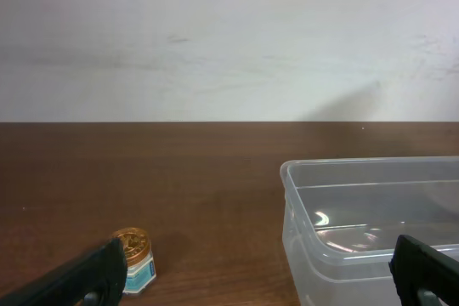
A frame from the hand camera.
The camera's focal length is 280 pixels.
With respect to the TCP, which is closer, the container at pixel (361, 201) or the small gold-lidded jar? Answer in JSON.
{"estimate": "small gold-lidded jar"}
